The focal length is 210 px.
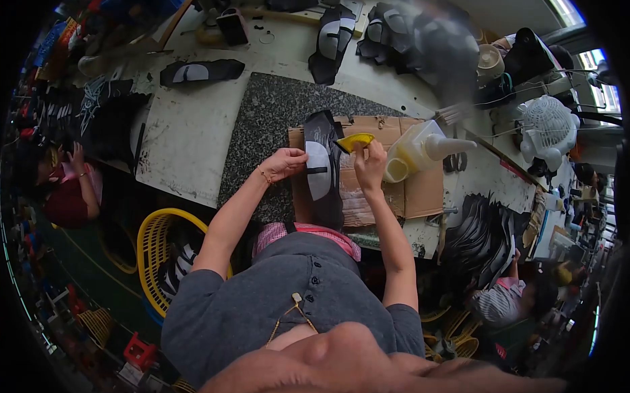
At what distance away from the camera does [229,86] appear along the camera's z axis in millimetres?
496

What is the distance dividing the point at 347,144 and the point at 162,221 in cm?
69.3

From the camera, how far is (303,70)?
514 millimetres

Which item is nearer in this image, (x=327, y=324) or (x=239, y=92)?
(x=327, y=324)

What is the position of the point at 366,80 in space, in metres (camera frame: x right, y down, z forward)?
(0.156, -0.352, 0.543)

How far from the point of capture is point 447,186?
602 millimetres

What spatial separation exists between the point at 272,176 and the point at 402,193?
15.05 inches

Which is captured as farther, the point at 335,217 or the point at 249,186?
the point at 335,217

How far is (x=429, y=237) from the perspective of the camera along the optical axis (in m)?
0.630

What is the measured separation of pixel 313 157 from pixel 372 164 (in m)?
0.142

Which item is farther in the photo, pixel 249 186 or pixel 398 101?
pixel 398 101

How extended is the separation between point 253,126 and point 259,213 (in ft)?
0.805

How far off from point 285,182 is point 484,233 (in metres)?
0.674

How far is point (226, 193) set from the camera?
548mm

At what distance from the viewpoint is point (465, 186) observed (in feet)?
2.043

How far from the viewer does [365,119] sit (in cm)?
54.1

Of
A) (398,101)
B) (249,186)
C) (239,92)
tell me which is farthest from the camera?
(398,101)

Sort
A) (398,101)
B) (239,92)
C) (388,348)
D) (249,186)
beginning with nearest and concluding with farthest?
(388,348)
(249,186)
(239,92)
(398,101)

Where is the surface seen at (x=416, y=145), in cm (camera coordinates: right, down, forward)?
(25.4, -12.8, 46.3)

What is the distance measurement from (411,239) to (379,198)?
0.987ft

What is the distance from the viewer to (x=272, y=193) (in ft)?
1.858

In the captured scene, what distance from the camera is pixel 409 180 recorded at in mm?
576

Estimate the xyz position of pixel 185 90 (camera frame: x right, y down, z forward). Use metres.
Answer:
(-0.386, -0.317, 0.469)
